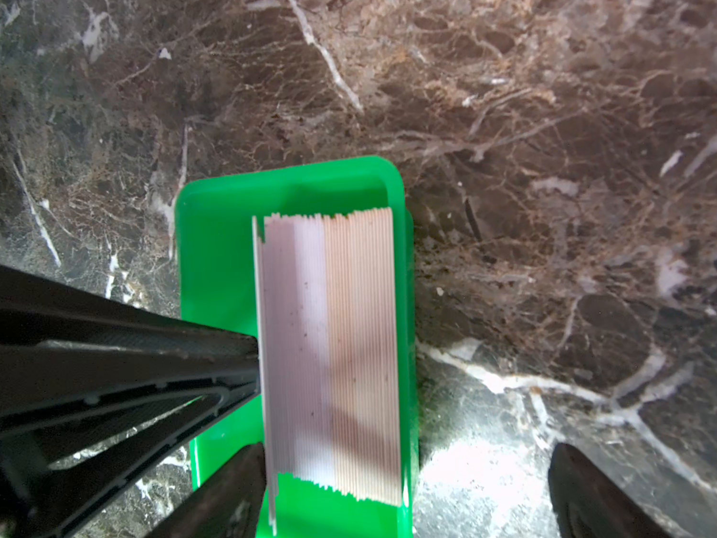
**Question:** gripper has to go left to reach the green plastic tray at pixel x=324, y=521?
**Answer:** Yes

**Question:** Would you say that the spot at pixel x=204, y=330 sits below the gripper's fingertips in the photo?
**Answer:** No

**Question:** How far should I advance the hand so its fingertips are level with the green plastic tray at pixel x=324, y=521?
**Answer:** About 10 mm

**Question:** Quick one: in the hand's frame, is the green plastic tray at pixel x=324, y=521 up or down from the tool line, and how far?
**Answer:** Down: 47 mm

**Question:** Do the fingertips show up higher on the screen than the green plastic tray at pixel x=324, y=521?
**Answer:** Yes

